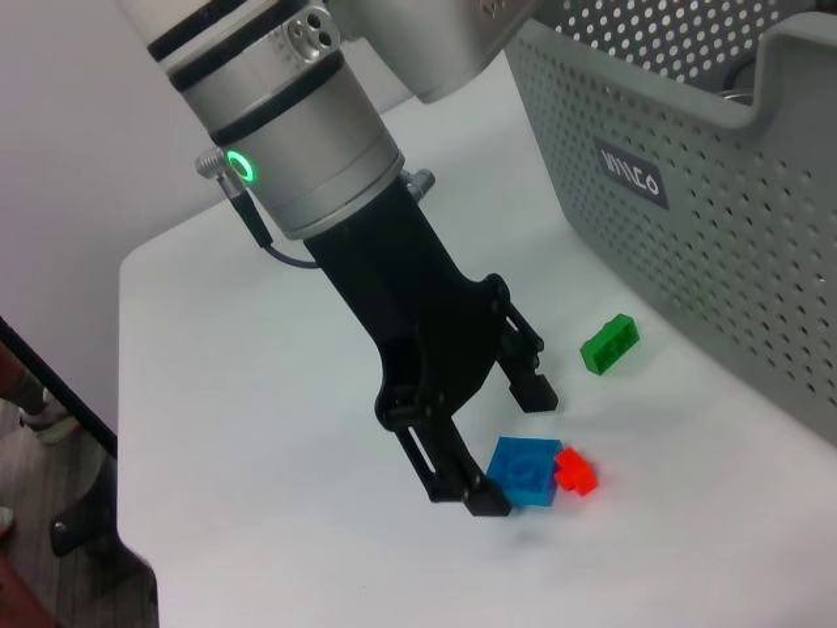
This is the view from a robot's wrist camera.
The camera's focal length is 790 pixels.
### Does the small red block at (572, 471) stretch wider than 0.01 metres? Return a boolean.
true

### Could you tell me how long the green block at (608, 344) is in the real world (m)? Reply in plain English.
Probably 0.034 metres.

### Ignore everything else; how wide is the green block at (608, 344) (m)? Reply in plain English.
Something like 0.018 metres.

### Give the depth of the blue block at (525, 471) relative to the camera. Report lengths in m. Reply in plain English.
It's roughly 0.368 metres from the lens.

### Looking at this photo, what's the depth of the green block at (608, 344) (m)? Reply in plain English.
Its depth is about 0.408 metres.

